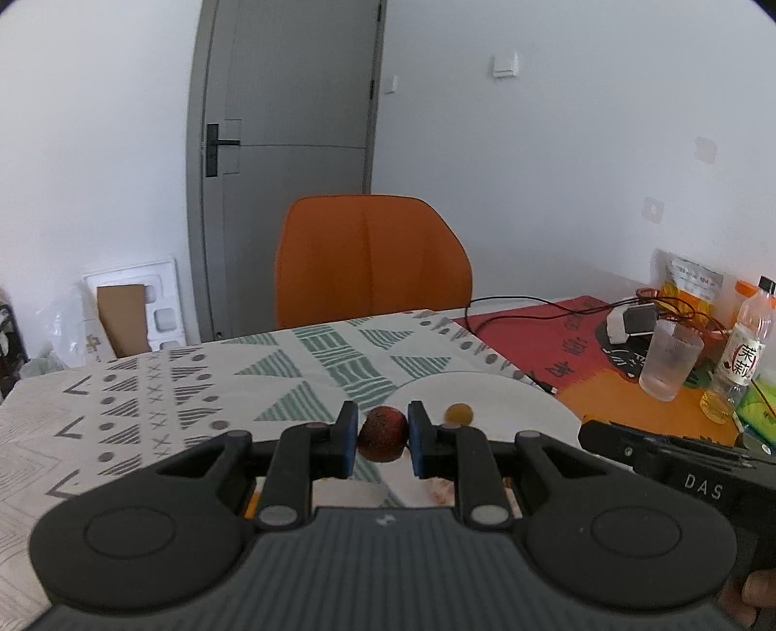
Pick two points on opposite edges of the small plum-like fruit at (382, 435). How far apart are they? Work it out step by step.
Actual span ≈ 2.1 cm
Edge pixels: (373, 461), (394, 408)
Span in pixels = √((394 − 373)² + (461 − 408)²) = 57 px
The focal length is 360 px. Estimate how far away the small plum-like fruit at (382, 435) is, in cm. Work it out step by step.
Distance from the camera = focal length × actual span / span in pixels = 360 × 2.1 / 57 = 13.3 cm
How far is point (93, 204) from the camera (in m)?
1.084
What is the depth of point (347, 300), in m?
0.771
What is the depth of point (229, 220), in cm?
143.4
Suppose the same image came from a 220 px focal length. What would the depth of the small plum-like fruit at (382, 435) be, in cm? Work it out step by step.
Distance from the camera = focal length × actual span / span in pixels = 220 × 2.1 / 57 = 8.1 cm
